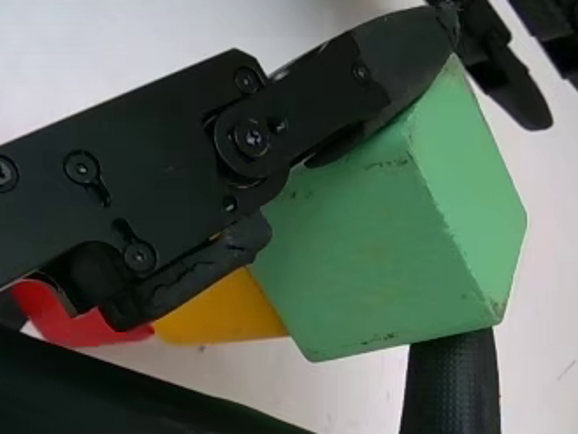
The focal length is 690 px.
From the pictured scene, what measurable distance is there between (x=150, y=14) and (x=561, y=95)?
1.502 ft

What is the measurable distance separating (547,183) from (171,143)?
53.6 cm

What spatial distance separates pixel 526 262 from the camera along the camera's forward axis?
0.516 m

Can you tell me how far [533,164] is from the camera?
554 millimetres

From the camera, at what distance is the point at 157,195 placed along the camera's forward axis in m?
0.085

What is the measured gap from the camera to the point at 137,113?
0.085 metres

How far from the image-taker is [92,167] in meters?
0.080

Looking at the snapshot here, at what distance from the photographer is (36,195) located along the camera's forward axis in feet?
0.251

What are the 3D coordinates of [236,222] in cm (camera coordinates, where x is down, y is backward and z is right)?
(0.1, -9.2, -0.7)

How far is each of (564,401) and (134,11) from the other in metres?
0.445

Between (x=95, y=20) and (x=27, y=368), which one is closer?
(x=27, y=368)

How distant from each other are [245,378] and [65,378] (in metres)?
0.232

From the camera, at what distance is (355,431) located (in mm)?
333

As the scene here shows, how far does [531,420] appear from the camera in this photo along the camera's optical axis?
0.483 metres

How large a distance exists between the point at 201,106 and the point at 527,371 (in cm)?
45.9

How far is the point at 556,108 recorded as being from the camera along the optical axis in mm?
612

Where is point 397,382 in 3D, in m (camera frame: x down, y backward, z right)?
(0.090, -0.366, 0.059)

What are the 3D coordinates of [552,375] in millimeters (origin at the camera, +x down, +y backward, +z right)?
(125, -523, 208)

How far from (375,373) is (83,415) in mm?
304
